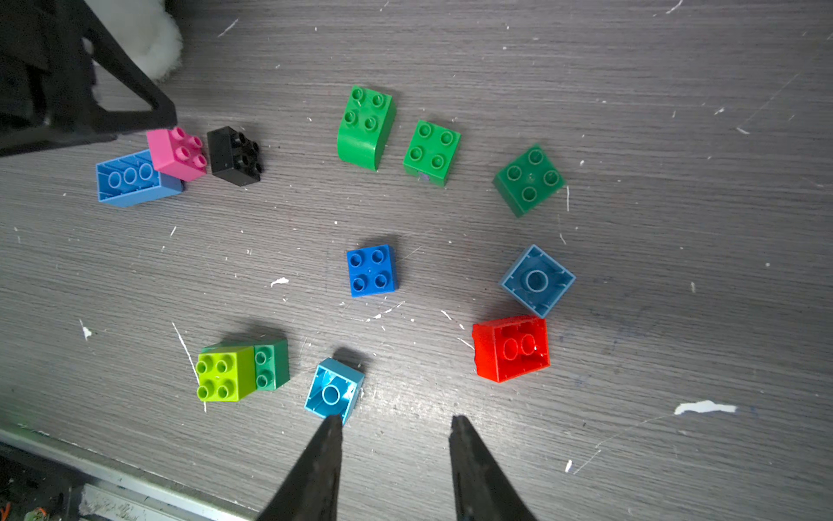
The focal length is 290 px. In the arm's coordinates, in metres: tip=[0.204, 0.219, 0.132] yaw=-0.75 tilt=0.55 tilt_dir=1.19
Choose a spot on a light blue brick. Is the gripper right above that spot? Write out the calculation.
Light blue brick: at (335, 390)
Spot straight below the gripper: (439, 345)
Gap right in the image: about -0.074 m
Gap up in the image: about -0.031 m
Image right, in the arm's axes = (cos(yaw), sin(yaw)) = (cos(-0.75), sin(-0.75)) = (0.732, -0.682)
Image up, in the arm's axes = (-sin(yaw), cos(yaw)) = (0.682, 0.732)
Move = gap right * image right + gap up * image up = -0.074 * (0.732, -0.682) + (-0.031) * (0.682, 0.732) = (-0.075, 0.028) m
Goal = tip + move = (0.204, 0.219) + (-0.075, 0.028) = (0.129, 0.247) m
Distance to move = sqrt((-0.075)^2 + 0.028^2) = 0.080 m
Lined up (within 0.02 m)? 0.080 >= 0.02, so no
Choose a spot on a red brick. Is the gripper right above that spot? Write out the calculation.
Red brick: at (511, 347)
Spot straight below the gripper: (439, 345)
Gap right in the image: about 0.048 m
Gap up in the image: about 0.006 m
Image right, in the arm's axes = (cos(yaw), sin(yaw)) = (cos(-0.75), sin(-0.75)) = (0.732, -0.682)
Image up, in the arm's axes = (-sin(yaw), cos(yaw)) = (0.682, 0.732)
Move = gap right * image right + gap up * image up = 0.048 * (0.732, -0.682) + 0.006 * (0.682, 0.732) = (0.039, -0.028) m
Goal = tip + move = (0.204, 0.219) + (0.039, -0.028) = (0.243, 0.191) m
Distance to move = sqrt(0.039^2 + (-0.028)^2) = 0.048 m
Lined up (within 0.02 m)? 0.048 >= 0.02, so no
